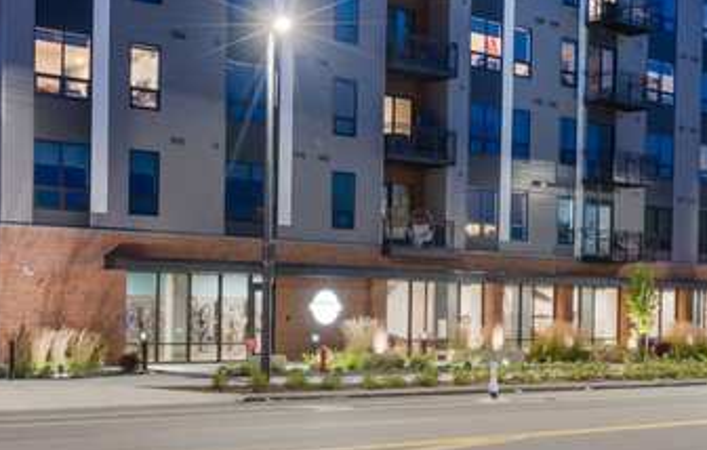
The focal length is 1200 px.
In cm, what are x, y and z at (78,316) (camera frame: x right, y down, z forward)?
(-786, 262, 3482)

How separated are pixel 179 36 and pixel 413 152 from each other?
34.3ft

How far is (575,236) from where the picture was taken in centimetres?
5050

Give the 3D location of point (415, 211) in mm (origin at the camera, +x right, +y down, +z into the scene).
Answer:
(2350, -519, 45458)

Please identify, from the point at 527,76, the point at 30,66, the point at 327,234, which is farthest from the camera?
the point at 527,76

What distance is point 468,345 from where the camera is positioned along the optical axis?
4429 cm

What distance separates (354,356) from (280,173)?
27.4 ft

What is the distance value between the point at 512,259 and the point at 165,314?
1618cm

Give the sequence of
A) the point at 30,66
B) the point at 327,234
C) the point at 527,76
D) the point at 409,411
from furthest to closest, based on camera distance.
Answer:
the point at 527,76 → the point at 327,234 → the point at 30,66 → the point at 409,411

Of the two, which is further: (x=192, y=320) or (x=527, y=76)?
(x=527, y=76)

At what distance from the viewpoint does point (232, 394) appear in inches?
1034

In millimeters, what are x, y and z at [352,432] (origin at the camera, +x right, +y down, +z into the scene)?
(-13, 3173, 18549)

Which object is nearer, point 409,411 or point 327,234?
point 409,411

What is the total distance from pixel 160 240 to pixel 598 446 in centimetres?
2220

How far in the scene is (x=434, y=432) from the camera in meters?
18.7

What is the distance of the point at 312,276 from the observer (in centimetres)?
3963

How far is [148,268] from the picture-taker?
35.8 metres

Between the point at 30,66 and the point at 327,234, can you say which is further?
the point at 327,234

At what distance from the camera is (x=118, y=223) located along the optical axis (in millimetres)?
36069

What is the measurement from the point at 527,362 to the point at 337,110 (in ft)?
36.8

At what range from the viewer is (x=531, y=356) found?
1533 inches

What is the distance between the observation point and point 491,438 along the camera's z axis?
17763 mm

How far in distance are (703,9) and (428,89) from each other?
18065 mm
